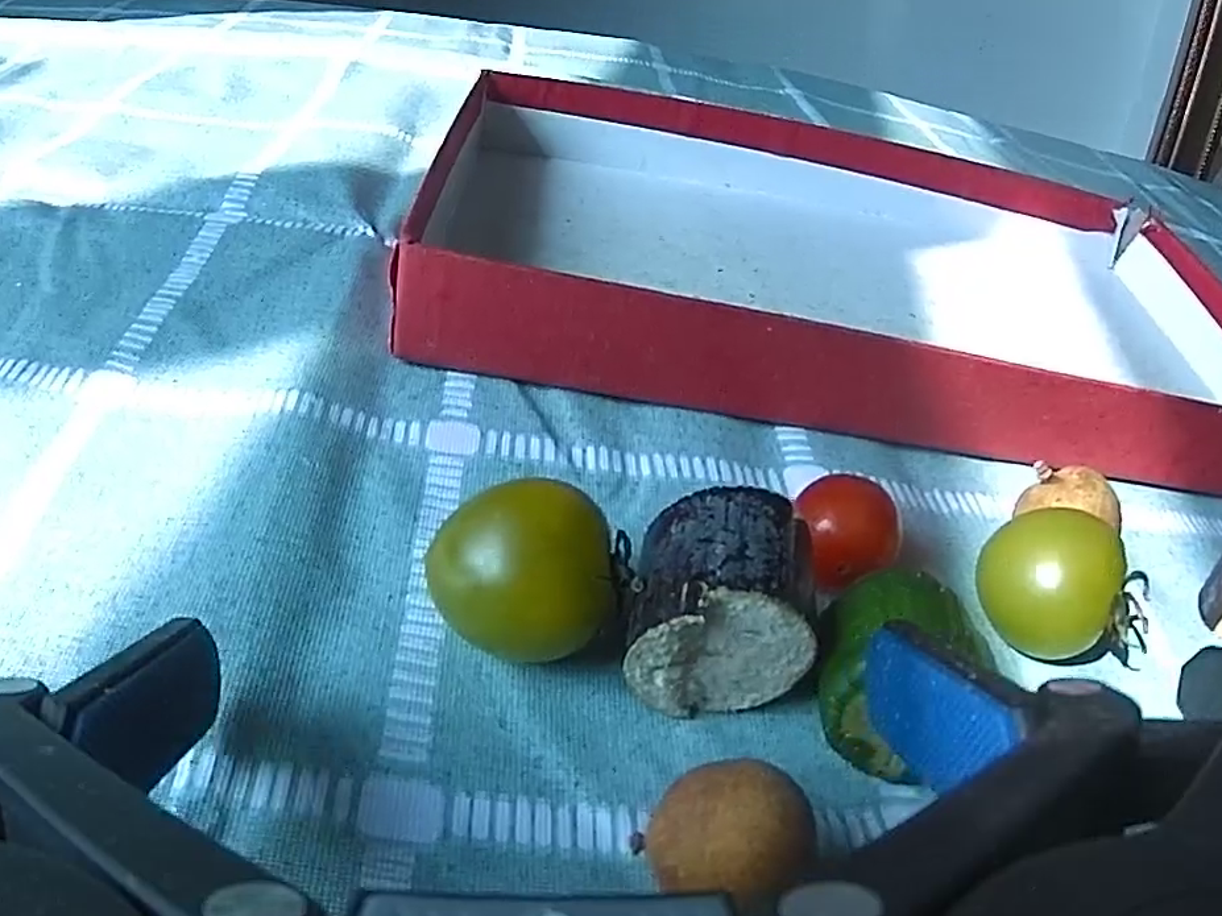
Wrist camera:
For a person standing opposite the camera and facing it, which side of the green tomato at (522, 568) is the small brown fruit at (732, 829) on from their point of view, left or right?
Left
Counting pixel rows from the top of the image, which of the small brown fruit at (732, 829) or the green tomato at (522, 568) has the higher row index?
The small brown fruit
Suppose a caption reads 'the small brown fruit at (732, 829) appears on the right side of the green tomato at (522, 568)'. Is the caption correct?
Yes
